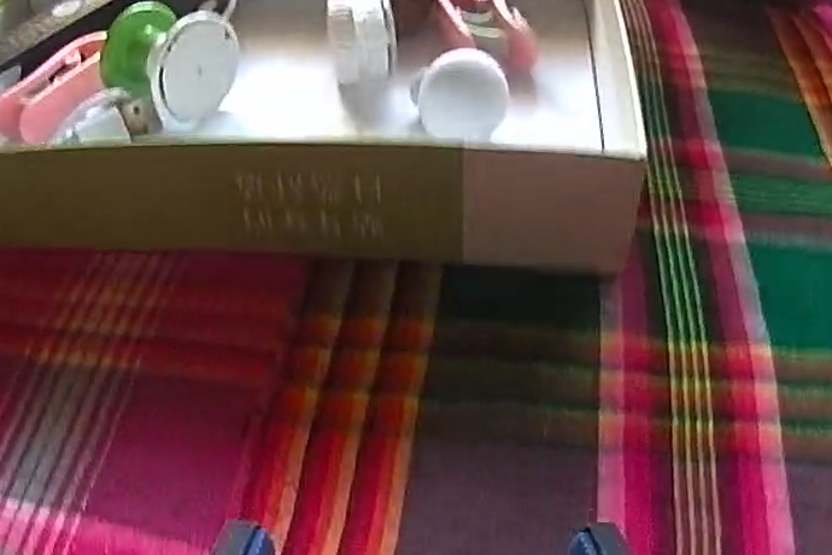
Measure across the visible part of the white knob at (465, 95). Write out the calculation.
Real size ≈ 2.5 cm
Edge pixels: (415, 95), (510, 95)
Apparent size = 510 - 415 = 95 px
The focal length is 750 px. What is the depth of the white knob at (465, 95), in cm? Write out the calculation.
Distance from the camera = focal length × real size / apparent size = 750 × 2.5 / 95 = 19.7 cm
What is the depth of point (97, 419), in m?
0.151
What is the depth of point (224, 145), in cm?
14.9
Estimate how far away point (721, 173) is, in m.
0.190
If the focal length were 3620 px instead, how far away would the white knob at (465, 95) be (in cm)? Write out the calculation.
Distance from the camera = focal length × real size / apparent size = 3620 × 2.5 / 95 = 95.3 cm
